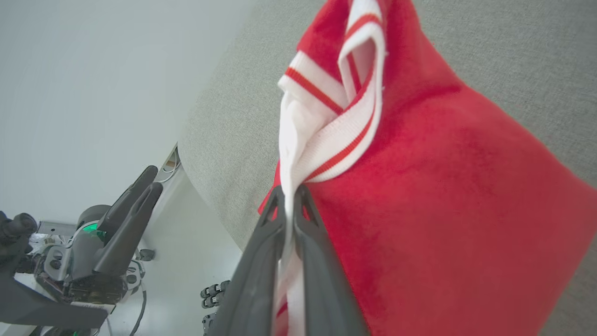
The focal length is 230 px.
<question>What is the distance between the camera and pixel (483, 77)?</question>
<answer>173 millimeters</answer>
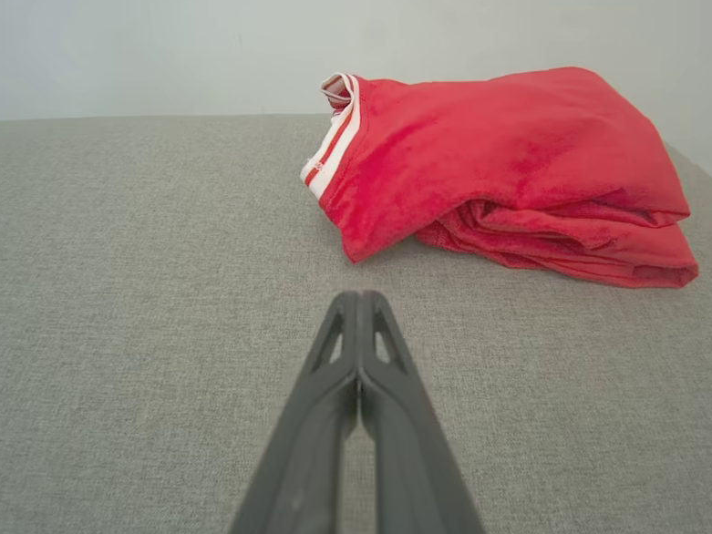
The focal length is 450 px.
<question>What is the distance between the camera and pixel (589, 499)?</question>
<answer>170 millimeters</answer>
